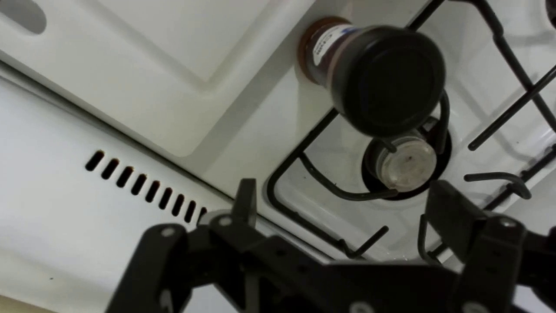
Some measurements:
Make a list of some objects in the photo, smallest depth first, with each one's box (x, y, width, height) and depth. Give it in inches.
spice jar: [298, 17, 148, 121]; 5.6 in
white gas stove: [269, 1, 287, 260]; 12.3 in
black metal stove grate: [267, 0, 289, 265]; 12.6 in
gas burner: [361, 117, 91, 83]; 12.9 in

